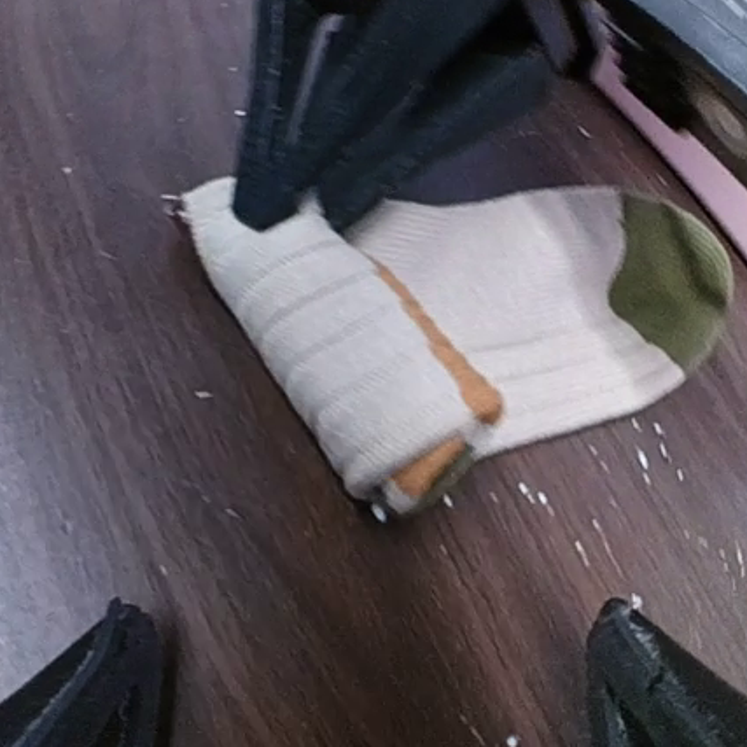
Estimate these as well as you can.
Prompt: Tell the distance of the fingers tips to the sock. In inches, please.
Response: about 2.4 in

